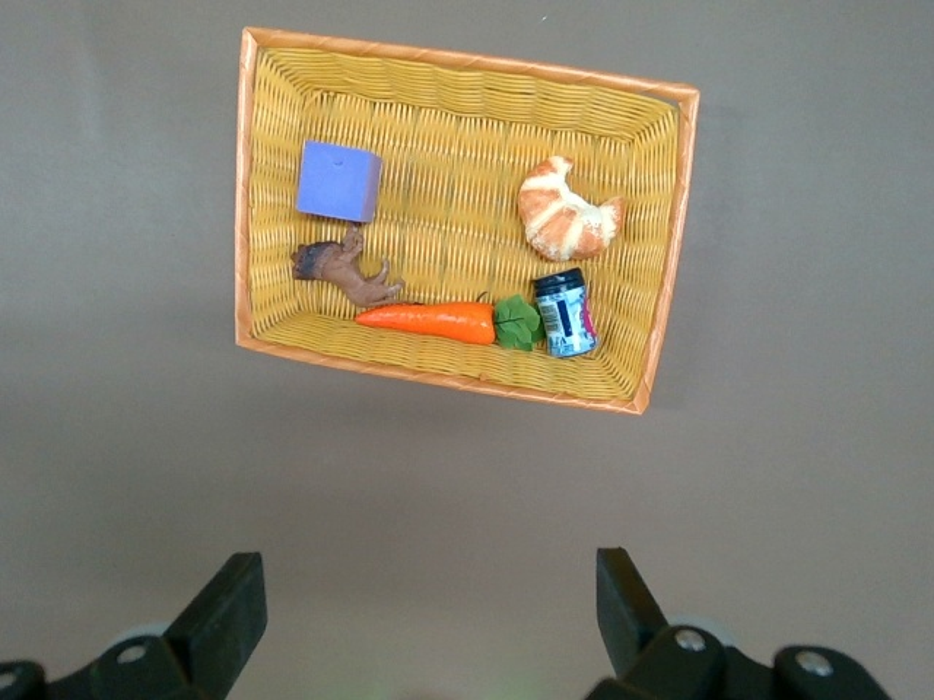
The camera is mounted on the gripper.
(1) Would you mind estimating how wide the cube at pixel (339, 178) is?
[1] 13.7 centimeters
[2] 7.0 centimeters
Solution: 2
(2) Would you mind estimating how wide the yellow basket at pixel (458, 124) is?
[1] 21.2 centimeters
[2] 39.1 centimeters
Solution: 2
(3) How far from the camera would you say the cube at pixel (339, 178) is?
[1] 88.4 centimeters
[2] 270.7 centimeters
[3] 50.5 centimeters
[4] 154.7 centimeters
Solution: 3
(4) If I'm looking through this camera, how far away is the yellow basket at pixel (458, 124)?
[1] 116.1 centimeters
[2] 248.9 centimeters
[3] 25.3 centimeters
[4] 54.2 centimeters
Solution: 4
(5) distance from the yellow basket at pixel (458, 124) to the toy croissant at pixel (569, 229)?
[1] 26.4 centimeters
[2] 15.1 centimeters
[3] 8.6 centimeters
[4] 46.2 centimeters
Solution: 2
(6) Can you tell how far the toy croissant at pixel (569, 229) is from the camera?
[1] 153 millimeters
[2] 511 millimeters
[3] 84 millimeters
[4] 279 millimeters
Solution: 2
